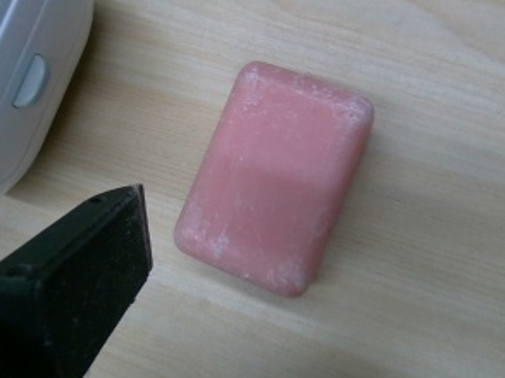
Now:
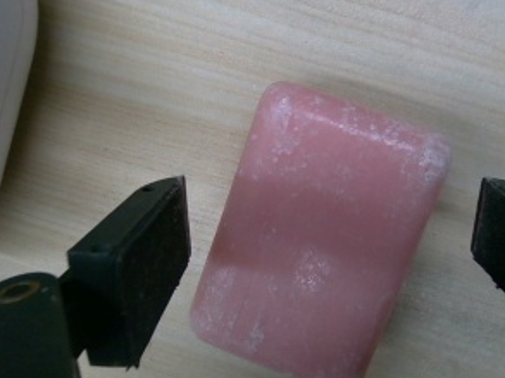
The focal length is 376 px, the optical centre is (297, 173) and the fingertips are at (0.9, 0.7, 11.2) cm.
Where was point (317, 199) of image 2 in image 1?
[273, 135]
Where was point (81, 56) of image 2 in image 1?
[117, 56]
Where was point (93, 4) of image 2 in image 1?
[130, 21]
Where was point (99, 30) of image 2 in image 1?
[132, 38]
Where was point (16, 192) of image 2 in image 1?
[52, 155]
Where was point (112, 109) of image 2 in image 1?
[134, 93]
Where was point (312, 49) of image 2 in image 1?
[284, 52]
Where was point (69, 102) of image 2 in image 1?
[103, 88]
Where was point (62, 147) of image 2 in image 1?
[92, 121]
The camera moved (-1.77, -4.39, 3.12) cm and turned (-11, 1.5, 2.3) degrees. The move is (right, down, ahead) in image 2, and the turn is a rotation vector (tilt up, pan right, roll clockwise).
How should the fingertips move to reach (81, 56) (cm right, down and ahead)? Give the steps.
Same point in image 1: (117, 56)
Lens distortion: small
Corrected for the turn = (117, 56) rotated by (11, -1.5, -2.3) degrees = (83, -23)
Shift in y = -23 − 56 = -79 px
Pixels from centre = -23 − 173 = -196 px
Depth = (focal length × move down − pixels from centre × move ahead) ÷ shift = (376 × (-4.39) − (-196) × 3.12) ÷ (-79) = (-1650.64 − (-611.52)) ÷ (-79) = -1039.12 ÷ (-79) = 13.2 cm
Right of the camera = (x − centre x) × depth ÷ focal length = (81 − 297) × 13.2 ÷ 376 = -7.6 cm
Down from the camera = (y − centre y) × depth ÷ focal length = (56 − 173) × 13.2 ÷ 376 = -4.1 cm
From the fingertips = (right, down, depth) − fingertips = (-7.6, -4.1, 13.2) − (0.9, 0.7, 11.2) = (-8.5, -4.8, 2.0) cm
Is that point where the fingertips would close? no
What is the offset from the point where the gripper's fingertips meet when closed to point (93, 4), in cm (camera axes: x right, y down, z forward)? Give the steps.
Same point in image 1: (130, 21)
Lens distortion: small
Corrected for the turn = (130, 21) rotated by (11, -1.5, -2.3) degrees = (92, -66)
Shift in y = -66 − 4 = -70 px
Pixels from centre = -66 − 173 = -239 px
Depth = (focal length × move down − pixels from centre × move ahead) ÷ shift = (376 × (-4.39) − (-239) × 3.12) ÷ (-70) = (-1650.64 − (-745.68)) ÷ (-70) = -904.96 ÷ (-70) = 12.9 cm
Right of the camera = (x − centre x) × depth ÷ focal length = (93 − 297) × 12.9 ÷ 376 = -7.0 cm
Down from the camera = (y − centre y) × depth ÷ focal length = (4 − 173) × 12.9 ÷ 376 = -5.8 cm
From the fingertips = (right, down, depth) − fingertips = (-7.0, -5.8, 12.9) − (0.9, 0.7, 11.2) = (-7.9, -6.5, 1.7) cm
Is that point where the fingertips would close? no
